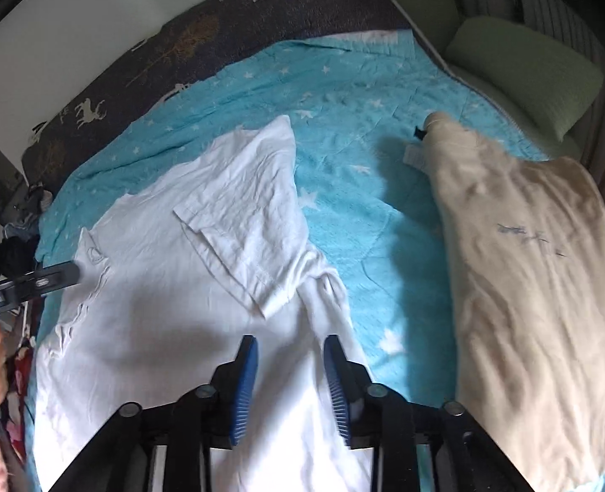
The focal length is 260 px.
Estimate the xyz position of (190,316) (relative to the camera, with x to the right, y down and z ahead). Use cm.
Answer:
(-8.8, 5.4, 18.4)

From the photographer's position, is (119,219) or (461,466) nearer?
(461,466)

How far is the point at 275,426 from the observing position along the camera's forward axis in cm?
11.7

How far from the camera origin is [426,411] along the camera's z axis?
0.07 meters

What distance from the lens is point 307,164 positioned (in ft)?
0.89

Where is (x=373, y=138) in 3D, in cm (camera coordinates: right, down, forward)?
(9.1, -14.1, 30.8)

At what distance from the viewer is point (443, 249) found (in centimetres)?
18.0

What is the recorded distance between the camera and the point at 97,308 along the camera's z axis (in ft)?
0.78

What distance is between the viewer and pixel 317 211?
0.23 meters

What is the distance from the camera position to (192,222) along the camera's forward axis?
24.8cm

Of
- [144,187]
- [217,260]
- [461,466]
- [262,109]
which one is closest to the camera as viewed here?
[461,466]

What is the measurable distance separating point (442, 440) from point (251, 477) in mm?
108

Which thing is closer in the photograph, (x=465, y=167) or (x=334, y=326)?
(x=334, y=326)

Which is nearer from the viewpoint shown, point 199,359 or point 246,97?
point 199,359

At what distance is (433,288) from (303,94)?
0.57 metres

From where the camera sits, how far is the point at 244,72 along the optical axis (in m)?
0.60

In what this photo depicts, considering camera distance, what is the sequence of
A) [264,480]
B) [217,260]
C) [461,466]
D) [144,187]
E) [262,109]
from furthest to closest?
1. [262,109]
2. [144,187]
3. [217,260]
4. [264,480]
5. [461,466]

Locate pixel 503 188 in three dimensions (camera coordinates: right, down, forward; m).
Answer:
(0.157, -0.050, 0.154)

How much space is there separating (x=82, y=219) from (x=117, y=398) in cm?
87.2

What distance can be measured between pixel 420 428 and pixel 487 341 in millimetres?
77

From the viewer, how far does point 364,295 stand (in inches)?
6.97

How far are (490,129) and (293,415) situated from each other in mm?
524

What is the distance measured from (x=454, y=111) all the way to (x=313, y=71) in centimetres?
38.1
